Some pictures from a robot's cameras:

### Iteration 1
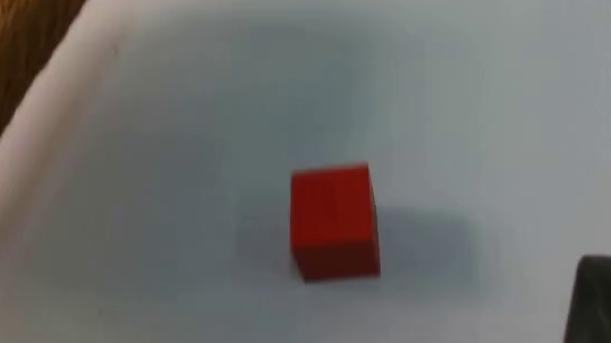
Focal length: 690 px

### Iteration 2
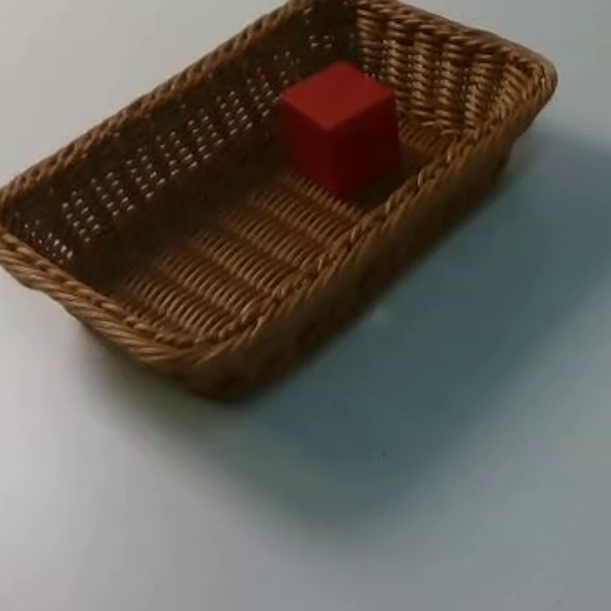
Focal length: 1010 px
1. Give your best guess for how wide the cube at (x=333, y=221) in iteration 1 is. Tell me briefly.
Around 5.1 centimeters, I'd say.
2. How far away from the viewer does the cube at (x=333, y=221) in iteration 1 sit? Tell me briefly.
I'd estimate 40.3 centimeters.
